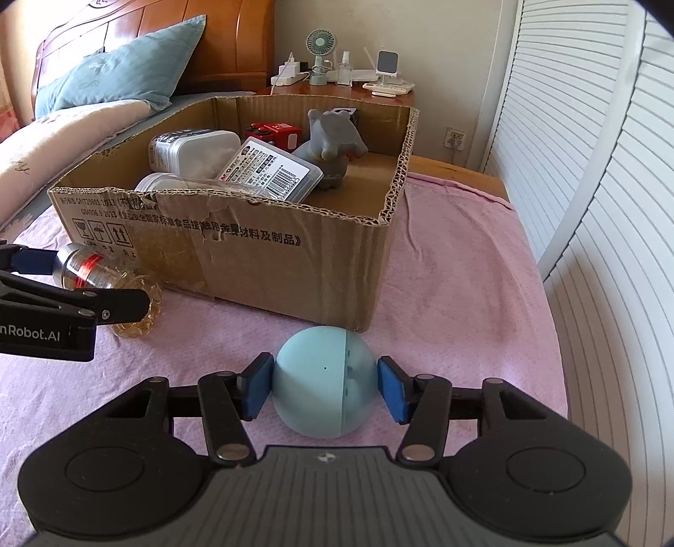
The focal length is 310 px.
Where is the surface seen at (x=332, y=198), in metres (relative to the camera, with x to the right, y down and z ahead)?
(0.004, -0.074, 0.249)

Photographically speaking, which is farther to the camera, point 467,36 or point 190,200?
point 467,36

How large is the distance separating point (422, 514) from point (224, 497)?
0.033 meters

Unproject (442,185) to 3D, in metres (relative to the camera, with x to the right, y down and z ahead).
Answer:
(0.124, -0.111, 0.308)

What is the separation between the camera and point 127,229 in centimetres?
16.2

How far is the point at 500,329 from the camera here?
18.0 cm

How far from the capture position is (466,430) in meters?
0.134

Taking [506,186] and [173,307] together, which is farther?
[506,186]

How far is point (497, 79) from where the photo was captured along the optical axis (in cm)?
82.2

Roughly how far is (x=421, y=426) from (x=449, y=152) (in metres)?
1.291

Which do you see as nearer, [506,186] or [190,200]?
[190,200]

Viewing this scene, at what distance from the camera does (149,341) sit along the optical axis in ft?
0.552

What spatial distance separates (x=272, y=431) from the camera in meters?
0.137

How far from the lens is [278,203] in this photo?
124mm

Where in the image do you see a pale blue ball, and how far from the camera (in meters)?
(322, 379), 0.119 meters

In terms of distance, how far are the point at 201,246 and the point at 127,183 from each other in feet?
0.560

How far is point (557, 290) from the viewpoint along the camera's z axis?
42.9cm

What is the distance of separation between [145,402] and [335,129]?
0.201 meters

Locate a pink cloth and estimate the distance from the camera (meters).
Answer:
(464, 274), 0.214 meters
